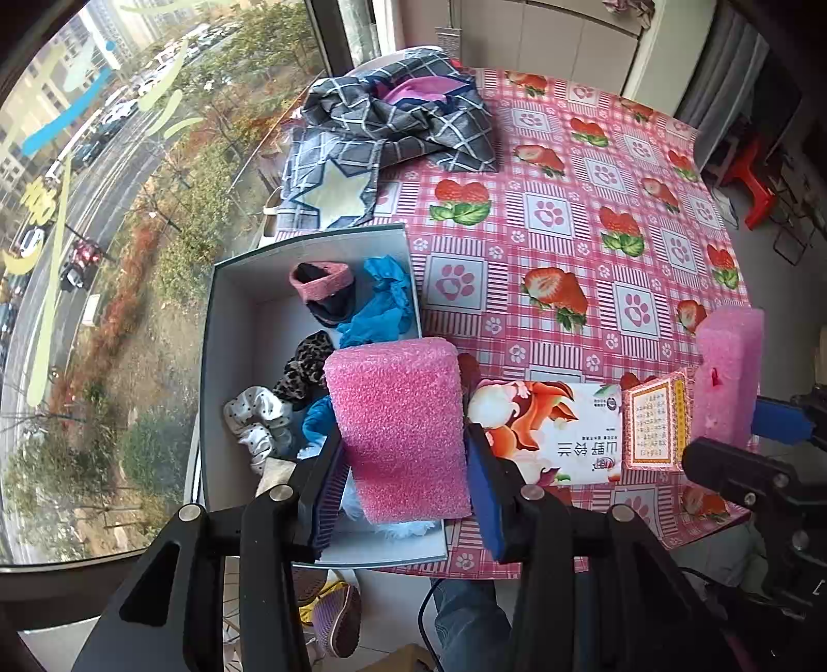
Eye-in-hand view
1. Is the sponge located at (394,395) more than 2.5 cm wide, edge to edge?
Yep.
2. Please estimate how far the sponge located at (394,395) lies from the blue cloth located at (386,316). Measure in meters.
0.186 m.
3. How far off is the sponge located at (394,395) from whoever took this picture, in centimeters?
11.7 cm.
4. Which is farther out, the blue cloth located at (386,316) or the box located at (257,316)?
The box.
